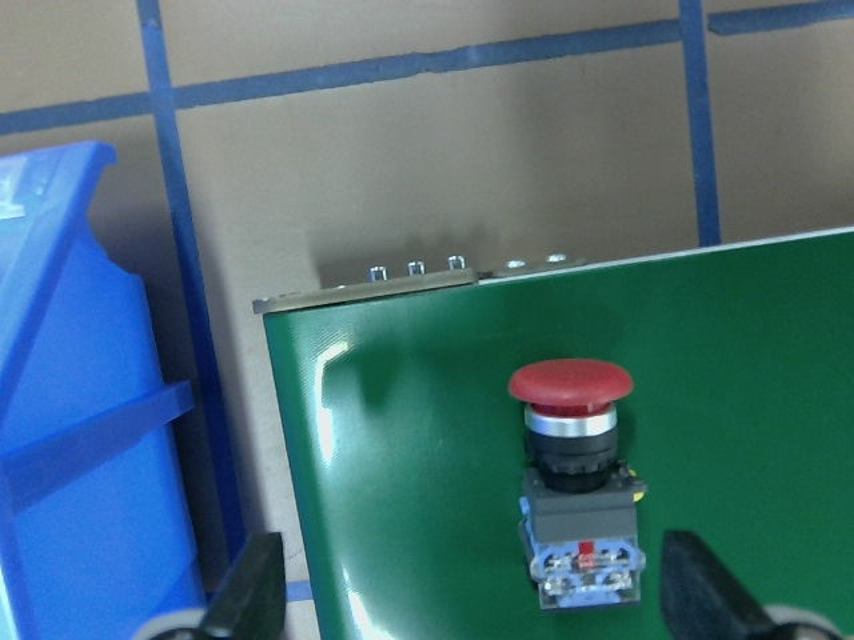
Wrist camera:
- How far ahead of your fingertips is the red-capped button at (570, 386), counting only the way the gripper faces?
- 5.3 cm
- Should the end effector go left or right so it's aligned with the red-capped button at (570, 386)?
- Right
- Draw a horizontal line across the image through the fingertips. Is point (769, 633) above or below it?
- Below
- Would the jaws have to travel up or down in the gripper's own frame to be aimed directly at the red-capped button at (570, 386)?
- Up
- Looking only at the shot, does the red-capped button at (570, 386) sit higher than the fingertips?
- Yes
